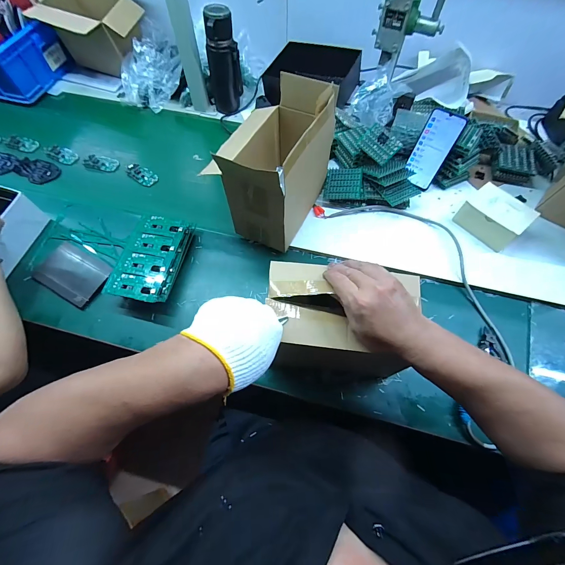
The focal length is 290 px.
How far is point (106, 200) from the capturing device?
0.725 meters

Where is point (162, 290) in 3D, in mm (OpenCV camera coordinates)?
(-231, 16, 566)

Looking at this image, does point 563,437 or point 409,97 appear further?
point 409,97

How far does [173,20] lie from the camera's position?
73.1 cm

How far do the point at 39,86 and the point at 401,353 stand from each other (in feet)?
4.187

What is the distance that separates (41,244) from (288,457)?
692 millimetres

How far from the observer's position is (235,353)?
0.295m

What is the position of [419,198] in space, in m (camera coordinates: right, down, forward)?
(0.334, -0.204, 0.715)

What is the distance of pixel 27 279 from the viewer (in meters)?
0.613

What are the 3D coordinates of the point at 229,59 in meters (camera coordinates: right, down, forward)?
(-0.141, -0.588, 0.777)

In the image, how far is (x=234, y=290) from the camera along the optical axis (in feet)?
2.031

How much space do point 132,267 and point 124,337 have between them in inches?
5.38

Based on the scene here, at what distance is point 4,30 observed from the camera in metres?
0.828

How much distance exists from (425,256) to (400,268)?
0.058 m

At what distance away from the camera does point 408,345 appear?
0.350 metres

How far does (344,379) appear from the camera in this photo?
53.0 centimetres

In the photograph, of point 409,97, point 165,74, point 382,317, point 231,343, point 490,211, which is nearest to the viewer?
point 231,343

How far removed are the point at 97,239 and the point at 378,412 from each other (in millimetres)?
688

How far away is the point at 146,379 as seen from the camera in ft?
0.880

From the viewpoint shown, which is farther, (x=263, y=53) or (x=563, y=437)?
(x=263, y=53)

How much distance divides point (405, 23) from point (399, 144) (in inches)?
8.69

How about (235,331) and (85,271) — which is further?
(85,271)

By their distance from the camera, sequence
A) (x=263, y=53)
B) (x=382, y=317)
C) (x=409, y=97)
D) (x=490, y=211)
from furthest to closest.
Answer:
(x=263, y=53), (x=409, y=97), (x=490, y=211), (x=382, y=317)
